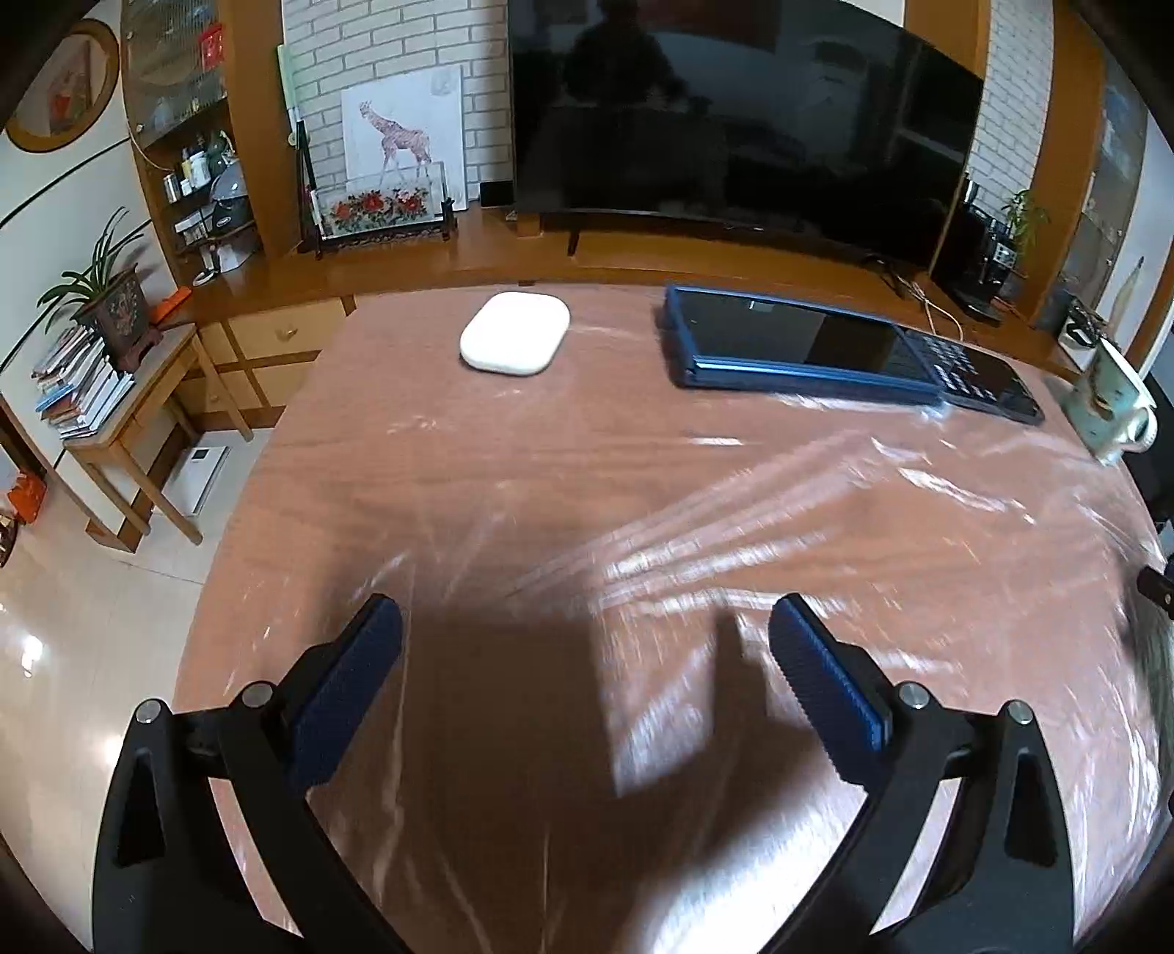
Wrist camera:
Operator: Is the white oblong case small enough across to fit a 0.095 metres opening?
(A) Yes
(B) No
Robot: (A)
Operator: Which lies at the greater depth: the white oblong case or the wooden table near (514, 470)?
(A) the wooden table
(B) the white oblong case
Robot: (B)
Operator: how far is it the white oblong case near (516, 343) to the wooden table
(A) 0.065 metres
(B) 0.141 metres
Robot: (A)
